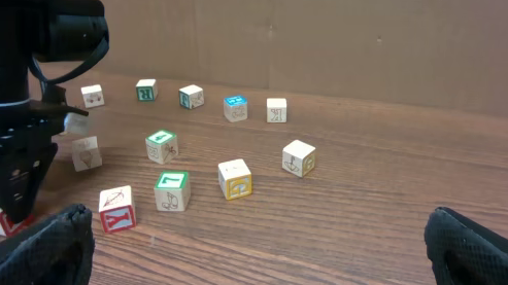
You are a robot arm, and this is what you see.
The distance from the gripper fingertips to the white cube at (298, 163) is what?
308 millimeters
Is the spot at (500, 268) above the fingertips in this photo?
no
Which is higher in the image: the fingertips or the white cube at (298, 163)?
the white cube at (298, 163)
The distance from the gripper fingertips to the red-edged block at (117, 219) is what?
281 millimeters
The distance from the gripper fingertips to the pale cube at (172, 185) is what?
273 millimeters
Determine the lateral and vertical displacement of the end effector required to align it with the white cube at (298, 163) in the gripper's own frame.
right 35 millimeters, down 162 millimeters
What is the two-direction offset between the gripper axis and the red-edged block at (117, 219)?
left 145 millimeters, down 168 millimeters
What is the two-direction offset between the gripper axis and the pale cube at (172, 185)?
left 99 millimeters, down 152 millimeters
